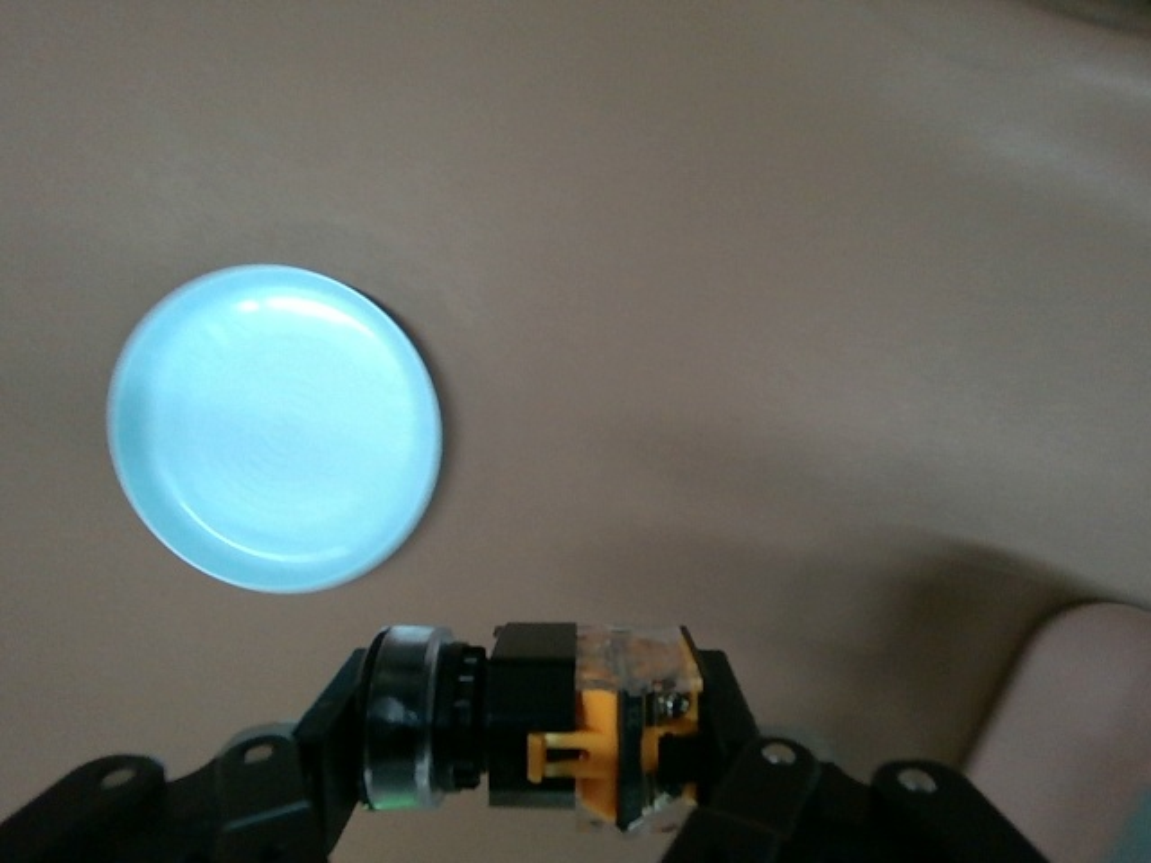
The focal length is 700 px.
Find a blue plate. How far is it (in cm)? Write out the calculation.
Location: (276, 427)
Edge pixels: (121, 352), (427, 505)
Apparent size = √((427 − 121)² + (505 − 352)²) = 342 px
Physical size ≈ 18.8 cm
Distance = focal length × physical size / apparent size = 700 × 18.8 / 342 = 38.5 cm
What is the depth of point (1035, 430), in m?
0.419
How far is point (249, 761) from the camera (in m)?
0.109
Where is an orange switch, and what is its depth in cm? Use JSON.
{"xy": [594, 723], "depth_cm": 12.6}
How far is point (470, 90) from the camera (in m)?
0.388
